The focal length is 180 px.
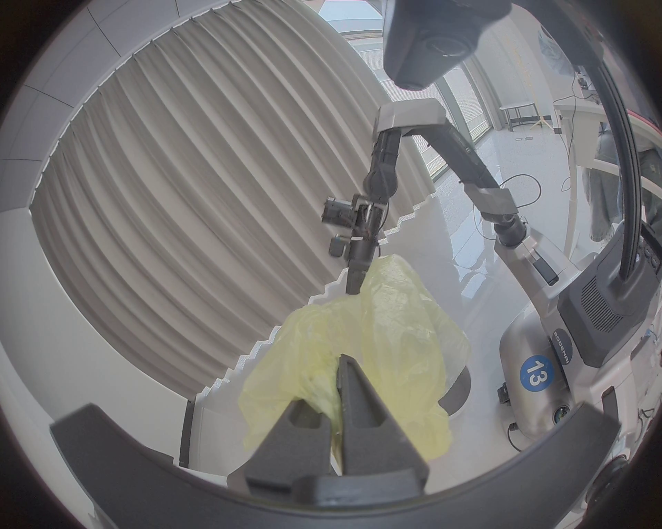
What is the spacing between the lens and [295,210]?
1.26 metres

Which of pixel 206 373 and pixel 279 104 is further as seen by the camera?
pixel 206 373

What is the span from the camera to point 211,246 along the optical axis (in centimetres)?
110.6

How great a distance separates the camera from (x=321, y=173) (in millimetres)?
1182

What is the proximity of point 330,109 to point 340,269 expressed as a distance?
1275 millimetres

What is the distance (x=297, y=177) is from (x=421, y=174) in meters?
1.19

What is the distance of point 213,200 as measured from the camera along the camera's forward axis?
1.03 metres

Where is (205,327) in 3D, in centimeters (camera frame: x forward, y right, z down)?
(123.3, -104.4, 52.0)

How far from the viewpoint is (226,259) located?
3.870 ft

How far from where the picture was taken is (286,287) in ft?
4.56

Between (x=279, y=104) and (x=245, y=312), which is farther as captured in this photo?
(x=245, y=312)

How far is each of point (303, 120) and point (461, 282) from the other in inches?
56.37

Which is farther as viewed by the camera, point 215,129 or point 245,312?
point 245,312

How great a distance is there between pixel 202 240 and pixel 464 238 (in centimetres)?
179.4

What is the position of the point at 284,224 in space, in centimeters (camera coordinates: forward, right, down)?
(122.5, -34.0, -28.3)

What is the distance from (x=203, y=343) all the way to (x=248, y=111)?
1829mm

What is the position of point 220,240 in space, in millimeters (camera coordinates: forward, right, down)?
(1162, -812, -175)

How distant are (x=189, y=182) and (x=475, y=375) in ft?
5.98

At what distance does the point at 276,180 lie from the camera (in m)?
1.14

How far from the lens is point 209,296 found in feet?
3.85

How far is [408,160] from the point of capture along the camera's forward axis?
137.4 cm
